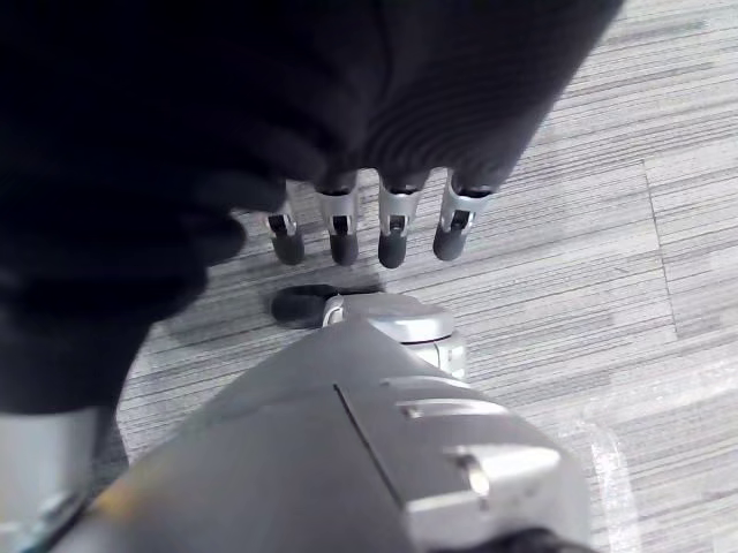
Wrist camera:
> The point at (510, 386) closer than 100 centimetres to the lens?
Yep
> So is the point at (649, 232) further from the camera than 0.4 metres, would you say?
Yep
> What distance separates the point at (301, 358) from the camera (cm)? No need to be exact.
17 centimetres
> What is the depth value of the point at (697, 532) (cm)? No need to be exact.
63 centimetres
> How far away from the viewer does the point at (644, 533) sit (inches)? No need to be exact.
25 inches
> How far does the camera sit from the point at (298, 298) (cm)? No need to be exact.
57 centimetres
